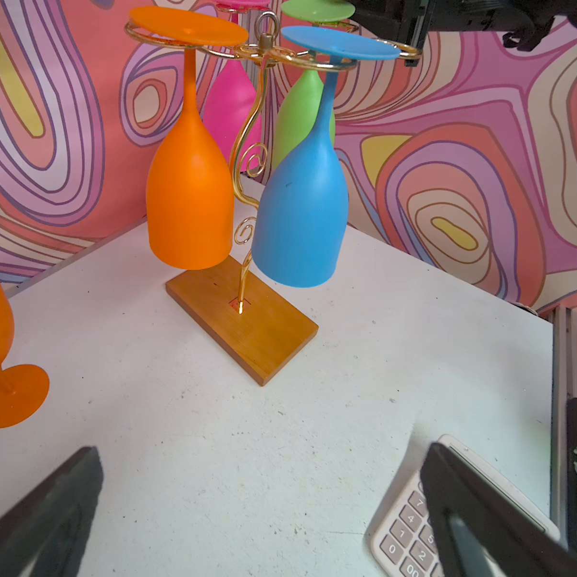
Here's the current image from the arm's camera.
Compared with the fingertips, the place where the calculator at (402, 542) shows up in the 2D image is lower.
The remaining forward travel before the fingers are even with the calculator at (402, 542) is 4.3 in.
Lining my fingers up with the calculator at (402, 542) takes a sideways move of 5.6 in to the right.
